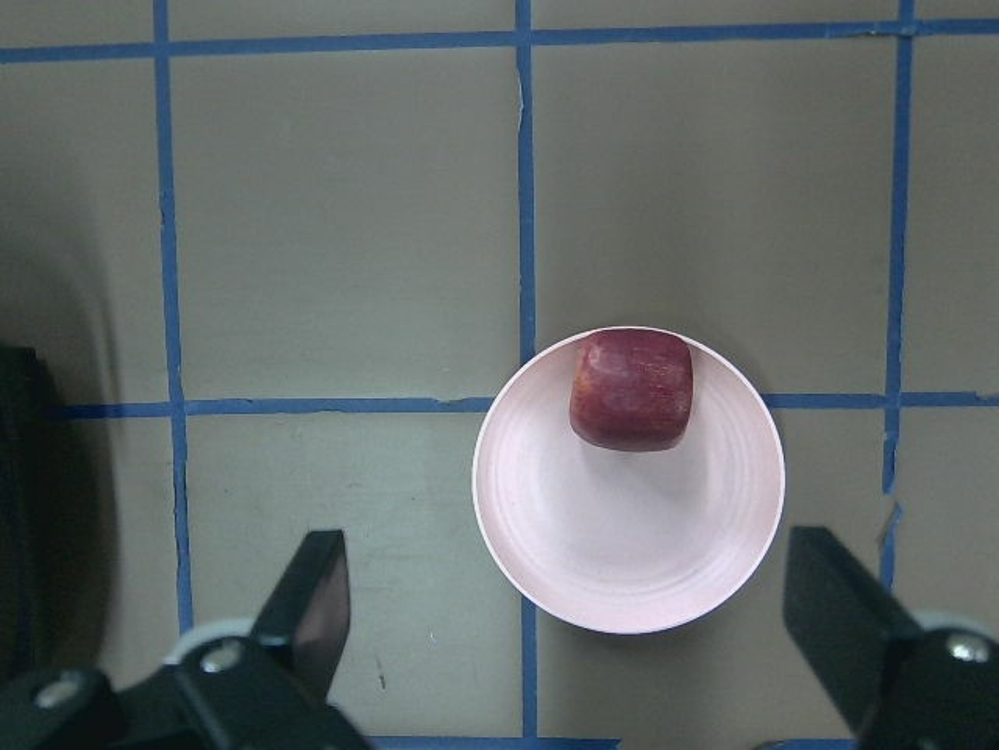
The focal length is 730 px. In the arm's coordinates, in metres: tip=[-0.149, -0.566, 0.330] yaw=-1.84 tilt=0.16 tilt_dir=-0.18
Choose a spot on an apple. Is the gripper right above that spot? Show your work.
Apple: pixel (632, 382)
Where the gripper would land: (548, 409)
Offset right in the image ≈ 0.045 m
Offset up in the image ≈ 0.022 m
Image right, in the arm's axes = (cos(yaw), sin(yaw)) = (cos(-1.84), sin(-1.84)) = (-0.266, -0.964)
Image up, in the arm's axes = (-sin(yaw), cos(yaw)) = (0.964, -0.266)
Move = offset right * image right + offset up * image up = 0.045 * (-0.266, -0.964) + 0.022 * (0.964, -0.266) = (0.009, -0.049) m
Goal = tip + move = (-0.149, -0.566) + (0.009, -0.049) = (-0.140, -0.615) m
Length of the move = sqrt(0.009^2 + (-0.049)^2) = 0.050 m
Lined up (within 0.02 m)? 0.050 >= 0.02, so no
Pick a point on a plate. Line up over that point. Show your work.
Plate: pixel (622, 542)
Where the gripper would land: (548, 409)
Offset right in the image ≈ 0.048 m
Offset up in the image ≈ -0.090 m
Image right, in the arm's axes = (cos(yaw), sin(yaw)) = (cos(-1.84), sin(-1.84)) = (-0.266, -0.964)
Image up, in the arm's axes = (-sin(yaw), cos(yaw)) = (0.964, -0.266)
Move = offset right * image right + offset up * image up = 0.048 * (-0.266, -0.964) + (-0.090) * (0.964, -0.266) = (-0.100, -0.022) m
Goal = tip + move = (-0.149, -0.566) + (-0.100, -0.022) = (-0.249, -0.588) m
Length of the move = sqrt((-0.100)^2 + (-0.022)^2) = 0.102 m
Lined up before the move (within 0.02 m)? 0.102 >= 0.02, so no
